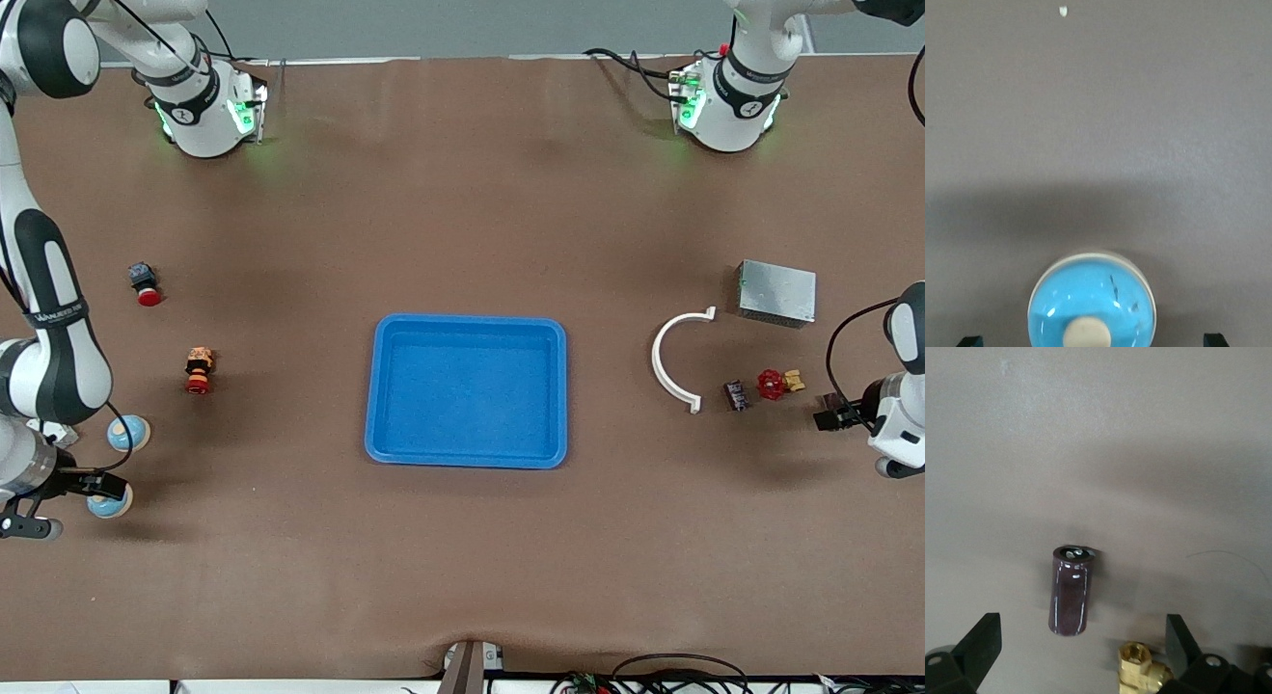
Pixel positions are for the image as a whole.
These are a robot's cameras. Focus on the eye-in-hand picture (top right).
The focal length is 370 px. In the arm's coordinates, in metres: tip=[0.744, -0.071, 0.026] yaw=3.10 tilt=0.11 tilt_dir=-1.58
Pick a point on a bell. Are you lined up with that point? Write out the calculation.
Bell: pixel (1093, 319)
Where the gripper would land: (1093, 341)
Offset right in the picture ≈ 0.000 m
Offset up in the picture ≈ 0.011 m
Picture right, in the arm's axes = (cos(yaw), sin(yaw)) = (cos(3.10), sin(3.10)) = (-0.999, 0.042)
Picture up, in the arm's axes = (-sin(yaw), cos(yaw)) = (-0.042, -0.999)
Move = offset right * picture right + offset up * picture up = 0.000 * (-0.999, 0.042) + 0.011 * (-0.042, -0.999) = (0.000, -0.011) m
Goal = tip + move = (0.744, -0.071) + (0.000, -0.011) = (0.744, -0.082) m
Distance to move = sqrt(0.000^2 + (-0.011)^2) = 0.011 m
Lined up (within 0.02 m)? 0.011 < 0.02, so yes
